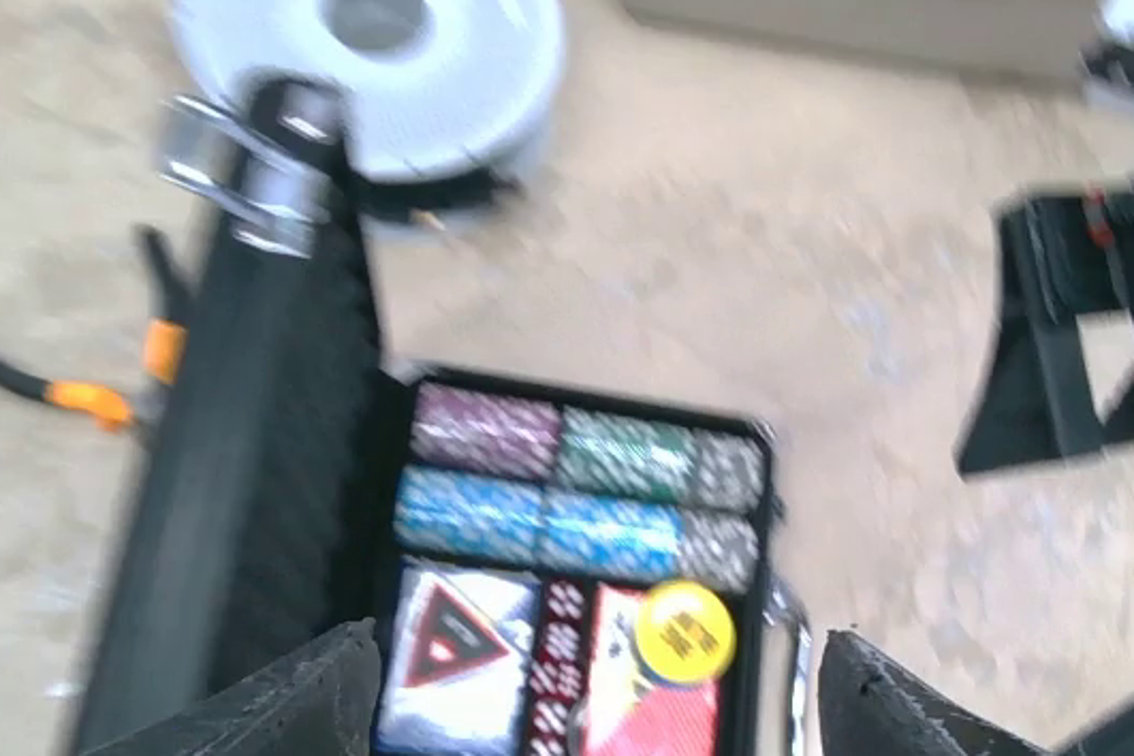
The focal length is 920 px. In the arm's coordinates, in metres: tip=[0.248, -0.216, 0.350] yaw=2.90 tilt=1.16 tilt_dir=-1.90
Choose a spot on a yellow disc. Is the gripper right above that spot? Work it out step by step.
Yellow disc: at (682, 626)
Where the gripper would land: (500, 740)
Gap right in the picture ≈ 0.087 m
Gap up in the picture ≈ 0.056 m
Picture right, in the arm's axes = (cos(yaw), sin(yaw)) = (cos(2.90), sin(2.90)) = (-0.971, 0.239)
Picture up, in the arm's axes = (-sin(yaw), cos(yaw)) = (-0.239, -0.971)
Move = gap right × picture right + gap up × picture up = 0.087 × (-0.971, 0.239) + 0.056 × (-0.239, -0.971) = (-0.098, -0.034) m
New position = tip + move = (0.248, -0.216) + (-0.098, -0.034) = (0.150, -0.250) m
Distance to move = √((-0.098)² + (-0.034)²) = 0.104 m
Lined up (within 0.02 m)? 0.104 ≥ 0.02, so no
